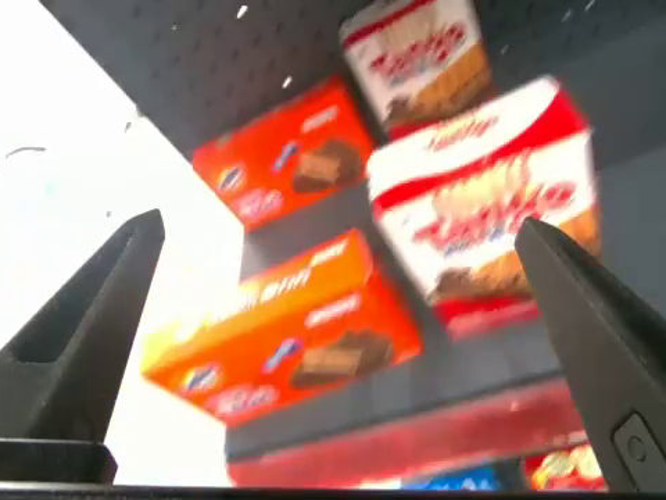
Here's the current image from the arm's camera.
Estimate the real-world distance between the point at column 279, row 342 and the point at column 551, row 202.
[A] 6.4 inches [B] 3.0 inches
A
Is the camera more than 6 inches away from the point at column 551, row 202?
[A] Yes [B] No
A
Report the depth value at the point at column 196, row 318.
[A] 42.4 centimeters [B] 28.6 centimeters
B
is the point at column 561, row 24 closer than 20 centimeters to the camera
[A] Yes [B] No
B
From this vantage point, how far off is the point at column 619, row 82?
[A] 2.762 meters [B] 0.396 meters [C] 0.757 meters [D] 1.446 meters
B
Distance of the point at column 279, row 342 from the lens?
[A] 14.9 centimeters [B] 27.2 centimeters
B
